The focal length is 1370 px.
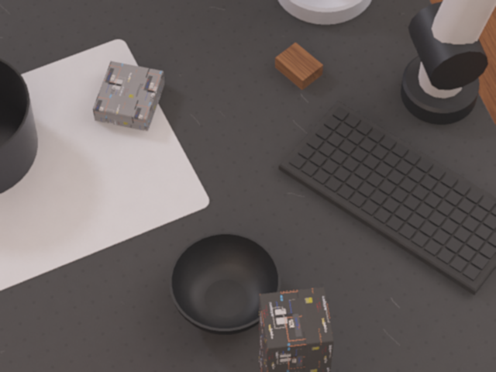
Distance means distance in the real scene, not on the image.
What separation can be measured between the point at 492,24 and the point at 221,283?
1544 millimetres

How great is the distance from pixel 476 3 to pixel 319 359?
19.08 inches

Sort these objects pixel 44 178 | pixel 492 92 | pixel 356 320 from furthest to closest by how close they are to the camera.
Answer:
pixel 492 92 > pixel 44 178 > pixel 356 320

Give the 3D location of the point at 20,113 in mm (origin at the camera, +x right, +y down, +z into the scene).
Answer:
(-303, -97, 1828)

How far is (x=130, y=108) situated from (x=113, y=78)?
54mm

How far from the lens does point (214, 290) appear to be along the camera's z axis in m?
1.687

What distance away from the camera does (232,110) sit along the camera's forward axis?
183.4 centimetres

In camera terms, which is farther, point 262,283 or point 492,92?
point 492,92

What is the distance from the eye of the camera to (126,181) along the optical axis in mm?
1775

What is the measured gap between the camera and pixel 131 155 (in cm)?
179.6

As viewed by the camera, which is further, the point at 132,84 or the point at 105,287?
the point at 132,84

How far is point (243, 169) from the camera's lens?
1.785m

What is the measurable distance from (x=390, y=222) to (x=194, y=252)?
249mm

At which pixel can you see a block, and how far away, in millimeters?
(298, 66), 1846 millimeters

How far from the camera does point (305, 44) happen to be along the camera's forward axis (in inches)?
74.49

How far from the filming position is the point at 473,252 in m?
1.698

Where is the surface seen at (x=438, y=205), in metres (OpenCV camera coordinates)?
(0.241, 0.025, 1.737)

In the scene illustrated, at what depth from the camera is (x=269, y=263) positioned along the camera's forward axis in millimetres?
1669
